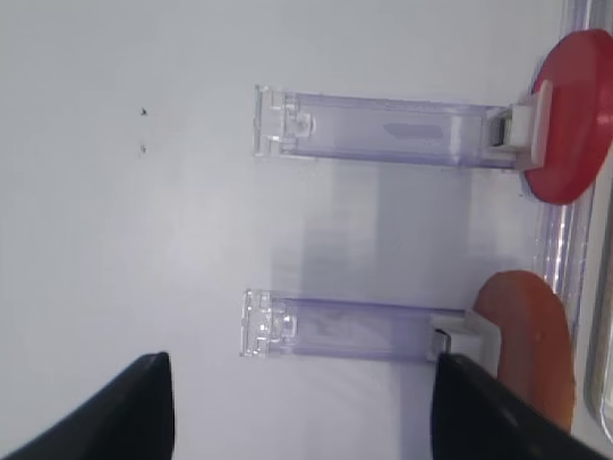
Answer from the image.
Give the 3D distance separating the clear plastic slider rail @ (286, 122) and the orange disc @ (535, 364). 17.7 centimeters
